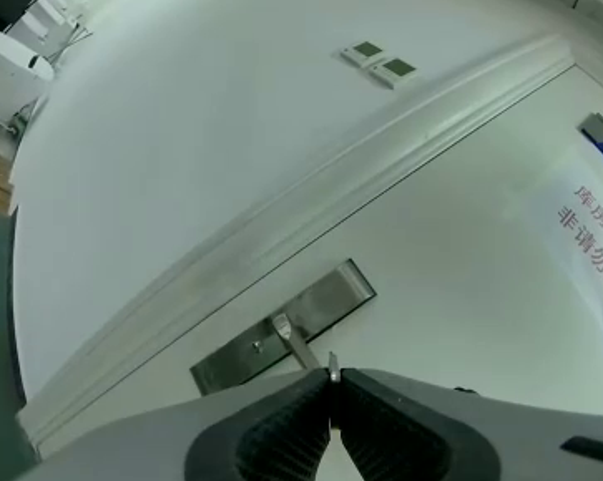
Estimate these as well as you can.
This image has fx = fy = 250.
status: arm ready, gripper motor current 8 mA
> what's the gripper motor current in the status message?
8 mA
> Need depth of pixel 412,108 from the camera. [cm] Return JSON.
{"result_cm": 41.5}
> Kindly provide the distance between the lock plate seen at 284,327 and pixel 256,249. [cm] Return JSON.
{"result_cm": 15.4}
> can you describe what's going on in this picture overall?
a gripper with dark ribbed fingers is in front of a white door with a metal handle and plate, seen at a tilt. a pale door frame runs diagonally across the view, with a white wall and two small switch-like panels beyond it. there's also a sign with red chinese characters on the right.
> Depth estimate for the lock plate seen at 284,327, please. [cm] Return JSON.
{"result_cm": 31.5}
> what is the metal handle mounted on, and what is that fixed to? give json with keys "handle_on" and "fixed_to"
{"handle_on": "metal plate", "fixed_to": "white door"}
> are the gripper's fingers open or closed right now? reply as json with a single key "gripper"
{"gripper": "closed"}
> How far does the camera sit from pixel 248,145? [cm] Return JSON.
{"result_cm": 52.0}
